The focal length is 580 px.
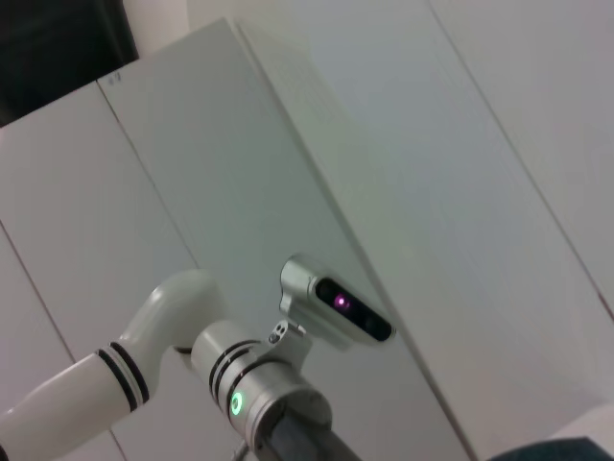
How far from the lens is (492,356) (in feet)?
3.107

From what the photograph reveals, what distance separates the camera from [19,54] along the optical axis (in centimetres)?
299.1

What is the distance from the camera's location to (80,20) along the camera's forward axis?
9.630ft

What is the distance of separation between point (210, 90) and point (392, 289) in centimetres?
64.8

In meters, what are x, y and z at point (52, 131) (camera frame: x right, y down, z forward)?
(-0.624, -0.243, 1.402)

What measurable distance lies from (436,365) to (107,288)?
2.568 ft

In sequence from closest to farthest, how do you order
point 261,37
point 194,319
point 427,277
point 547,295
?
point 194,319, point 547,295, point 427,277, point 261,37

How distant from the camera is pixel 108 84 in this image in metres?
1.409

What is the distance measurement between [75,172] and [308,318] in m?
1.142

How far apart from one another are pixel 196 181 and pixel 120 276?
29.1 centimetres

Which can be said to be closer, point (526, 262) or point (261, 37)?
point (526, 262)

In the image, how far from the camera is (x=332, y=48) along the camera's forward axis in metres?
0.925

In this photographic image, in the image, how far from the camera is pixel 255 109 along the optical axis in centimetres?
141.4

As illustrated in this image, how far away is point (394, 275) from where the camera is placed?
1.198m

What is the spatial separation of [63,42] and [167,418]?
2321 millimetres

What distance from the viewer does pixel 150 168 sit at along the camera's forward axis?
1.407 m

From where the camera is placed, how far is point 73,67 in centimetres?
305.4

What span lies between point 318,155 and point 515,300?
0.602 m

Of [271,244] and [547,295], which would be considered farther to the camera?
[271,244]

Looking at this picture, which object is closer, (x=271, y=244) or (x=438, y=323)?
(x=438, y=323)

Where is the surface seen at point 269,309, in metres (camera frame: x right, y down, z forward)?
(-0.107, 0.187, 1.404)

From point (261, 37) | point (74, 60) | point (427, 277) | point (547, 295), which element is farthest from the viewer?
point (74, 60)

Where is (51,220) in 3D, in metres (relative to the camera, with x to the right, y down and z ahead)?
(-0.625, -0.029, 1.397)
